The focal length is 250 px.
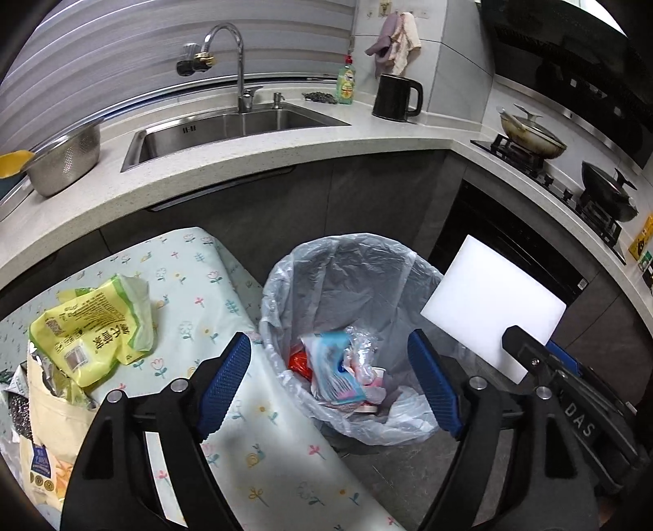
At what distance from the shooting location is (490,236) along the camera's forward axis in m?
0.76

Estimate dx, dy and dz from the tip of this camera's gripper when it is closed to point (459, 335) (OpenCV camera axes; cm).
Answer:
(9.3, 1.5, 2.4)

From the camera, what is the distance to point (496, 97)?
86.4 cm

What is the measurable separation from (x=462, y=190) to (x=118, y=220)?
987 mm

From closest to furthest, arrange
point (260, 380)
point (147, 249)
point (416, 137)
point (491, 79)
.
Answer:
point (260, 380)
point (147, 249)
point (416, 137)
point (491, 79)

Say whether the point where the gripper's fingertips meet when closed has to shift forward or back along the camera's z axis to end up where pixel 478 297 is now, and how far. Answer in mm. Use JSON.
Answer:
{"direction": "forward", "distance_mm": 22}

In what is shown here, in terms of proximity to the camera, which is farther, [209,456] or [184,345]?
[184,345]

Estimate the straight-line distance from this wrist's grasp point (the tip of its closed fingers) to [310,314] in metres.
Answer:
0.28

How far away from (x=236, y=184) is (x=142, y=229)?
19.3 cm

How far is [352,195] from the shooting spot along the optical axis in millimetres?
646

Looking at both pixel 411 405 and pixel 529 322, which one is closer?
pixel 529 322

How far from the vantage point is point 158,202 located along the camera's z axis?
34.4 cm

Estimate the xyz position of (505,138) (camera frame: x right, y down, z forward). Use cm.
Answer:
(72.4, -51.7, 73.4)

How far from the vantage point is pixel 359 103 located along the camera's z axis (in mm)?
951

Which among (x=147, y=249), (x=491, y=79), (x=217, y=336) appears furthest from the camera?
(x=491, y=79)

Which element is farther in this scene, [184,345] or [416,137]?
[416,137]

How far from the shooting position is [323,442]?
0.17m

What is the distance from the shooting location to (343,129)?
0.56 m

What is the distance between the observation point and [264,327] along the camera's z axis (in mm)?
234

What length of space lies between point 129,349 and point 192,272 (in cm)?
12.8

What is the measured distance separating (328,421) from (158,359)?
17.4 cm

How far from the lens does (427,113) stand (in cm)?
75.2

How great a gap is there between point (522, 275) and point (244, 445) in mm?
248

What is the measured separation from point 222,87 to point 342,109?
473 millimetres

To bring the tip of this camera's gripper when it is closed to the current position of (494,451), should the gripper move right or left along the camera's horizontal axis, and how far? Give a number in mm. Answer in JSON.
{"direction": "right", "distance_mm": 44}

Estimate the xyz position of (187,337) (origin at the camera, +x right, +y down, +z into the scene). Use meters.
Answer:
(-0.141, 0.073, 0.220)

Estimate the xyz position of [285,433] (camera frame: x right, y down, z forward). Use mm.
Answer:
(-34, 136, 169)
